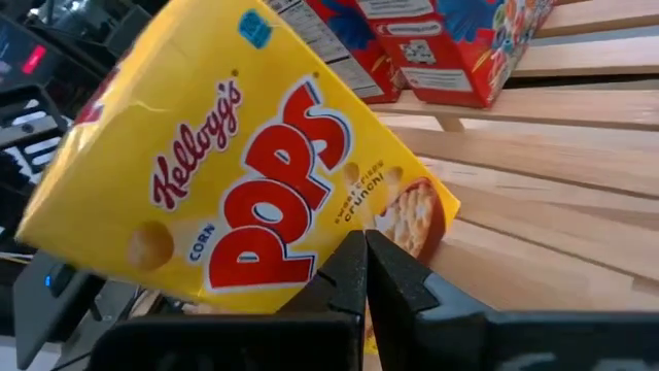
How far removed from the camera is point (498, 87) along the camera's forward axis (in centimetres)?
15.2

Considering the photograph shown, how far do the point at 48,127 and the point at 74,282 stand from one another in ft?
2.327

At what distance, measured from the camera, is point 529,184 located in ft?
0.423

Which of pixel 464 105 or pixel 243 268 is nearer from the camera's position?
pixel 243 268

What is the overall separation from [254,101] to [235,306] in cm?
5.4

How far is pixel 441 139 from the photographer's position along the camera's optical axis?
0.545 ft

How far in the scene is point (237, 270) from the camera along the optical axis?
3.46 inches

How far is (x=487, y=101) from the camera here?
15.0 cm

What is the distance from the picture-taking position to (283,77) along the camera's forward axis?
8.4cm

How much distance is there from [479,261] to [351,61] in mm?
116

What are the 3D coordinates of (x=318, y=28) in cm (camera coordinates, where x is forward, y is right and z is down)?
(16.4, -0.7, -7.8)

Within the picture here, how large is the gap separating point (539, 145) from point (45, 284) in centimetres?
112.6

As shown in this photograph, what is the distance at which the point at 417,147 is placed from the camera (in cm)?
17.3

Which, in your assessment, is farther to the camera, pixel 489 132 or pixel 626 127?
pixel 489 132

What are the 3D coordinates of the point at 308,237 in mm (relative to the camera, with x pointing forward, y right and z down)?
(98, -7, 15)

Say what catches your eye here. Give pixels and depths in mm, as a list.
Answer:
- yellow box (237, 176): 83 mm

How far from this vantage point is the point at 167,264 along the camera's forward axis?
0.078m

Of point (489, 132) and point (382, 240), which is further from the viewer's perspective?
point (489, 132)
